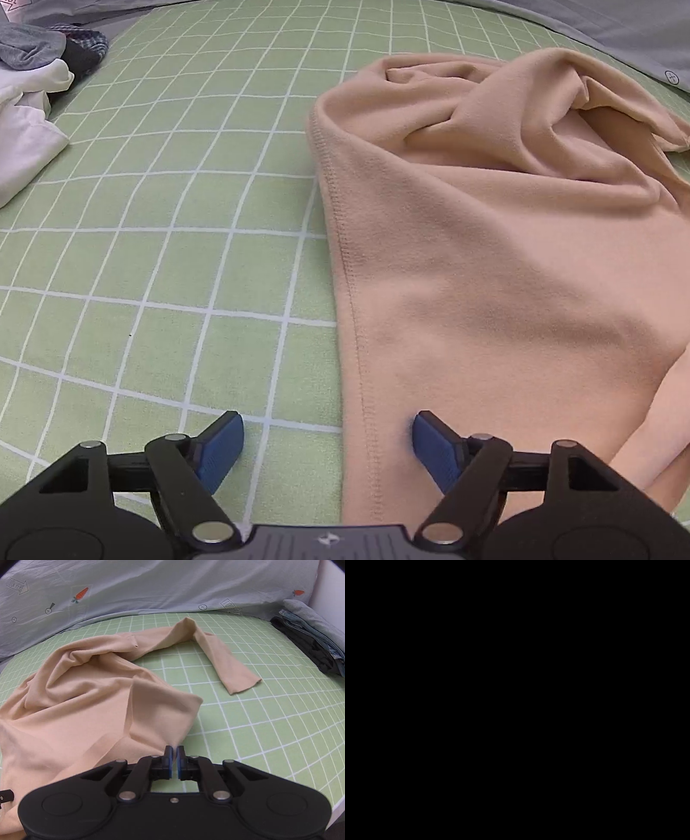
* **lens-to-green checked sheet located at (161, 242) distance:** 7.9 in
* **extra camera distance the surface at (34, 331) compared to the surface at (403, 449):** 1.0 in
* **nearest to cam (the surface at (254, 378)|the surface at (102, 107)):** the surface at (254, 378)
